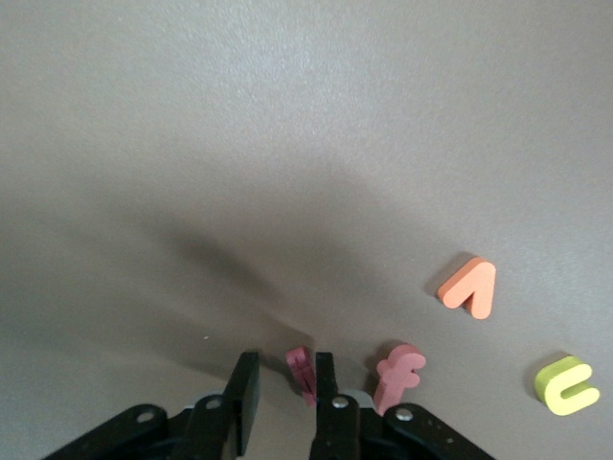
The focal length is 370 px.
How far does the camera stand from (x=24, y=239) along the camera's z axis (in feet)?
0.465

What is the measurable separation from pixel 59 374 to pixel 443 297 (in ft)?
0.540

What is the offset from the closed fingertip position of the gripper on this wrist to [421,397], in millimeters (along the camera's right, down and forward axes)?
(63, 13, 7)

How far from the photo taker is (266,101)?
13.7 cm

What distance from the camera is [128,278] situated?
0.148 meters

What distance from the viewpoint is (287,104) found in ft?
0.452

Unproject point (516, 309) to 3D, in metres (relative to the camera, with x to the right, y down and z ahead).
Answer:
(0.093, 0.033, 0.165)

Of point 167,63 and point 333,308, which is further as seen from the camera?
point 333,308

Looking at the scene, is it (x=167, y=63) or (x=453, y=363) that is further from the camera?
(x=453, y=363)

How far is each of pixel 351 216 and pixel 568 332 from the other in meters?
0.117

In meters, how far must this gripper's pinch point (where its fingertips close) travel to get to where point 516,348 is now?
0.106

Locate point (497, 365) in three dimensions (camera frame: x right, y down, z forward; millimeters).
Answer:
(87, 61, 171)

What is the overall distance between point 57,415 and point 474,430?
0.191 m

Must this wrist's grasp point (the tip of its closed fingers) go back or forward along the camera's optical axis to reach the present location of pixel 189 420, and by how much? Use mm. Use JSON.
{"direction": "back", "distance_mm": 56}

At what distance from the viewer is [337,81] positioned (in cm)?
13.7

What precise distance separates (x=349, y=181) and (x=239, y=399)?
88 mm

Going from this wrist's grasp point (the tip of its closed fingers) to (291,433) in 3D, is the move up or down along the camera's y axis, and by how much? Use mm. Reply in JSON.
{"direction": "down", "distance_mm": 30}

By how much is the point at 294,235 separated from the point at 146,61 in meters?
0.083

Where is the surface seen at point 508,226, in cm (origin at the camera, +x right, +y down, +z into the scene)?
(8.4, -0.3, 15.6)

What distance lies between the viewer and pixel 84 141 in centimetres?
13.5

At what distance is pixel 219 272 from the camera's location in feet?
0.494

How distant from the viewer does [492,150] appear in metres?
0.148

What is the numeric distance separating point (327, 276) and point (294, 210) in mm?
31

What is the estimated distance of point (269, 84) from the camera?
5.34 inches

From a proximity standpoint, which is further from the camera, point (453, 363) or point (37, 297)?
point (453, 363)
